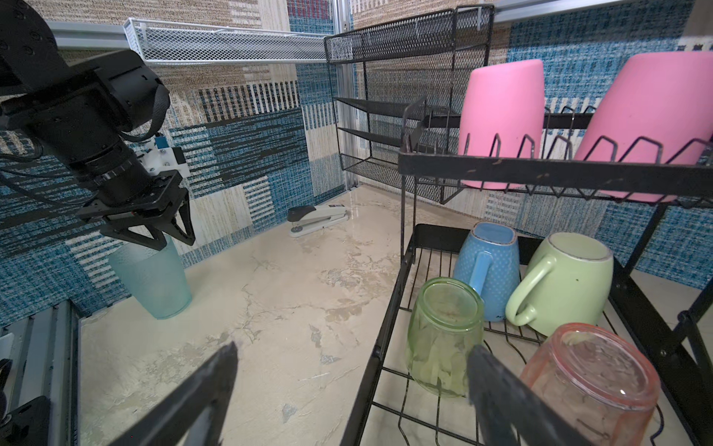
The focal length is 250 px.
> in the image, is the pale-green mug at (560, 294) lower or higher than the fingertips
higher
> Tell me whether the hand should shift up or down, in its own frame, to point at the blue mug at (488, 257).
down
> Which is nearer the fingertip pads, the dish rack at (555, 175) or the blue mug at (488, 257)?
the dish rack
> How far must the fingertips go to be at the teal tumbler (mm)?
roughly 403 mm
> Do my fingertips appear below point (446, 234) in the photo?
yes
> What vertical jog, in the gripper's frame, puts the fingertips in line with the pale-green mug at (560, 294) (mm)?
110 mm down
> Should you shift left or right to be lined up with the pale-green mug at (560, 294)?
right
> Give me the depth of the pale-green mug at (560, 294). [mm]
roughly 285 mm
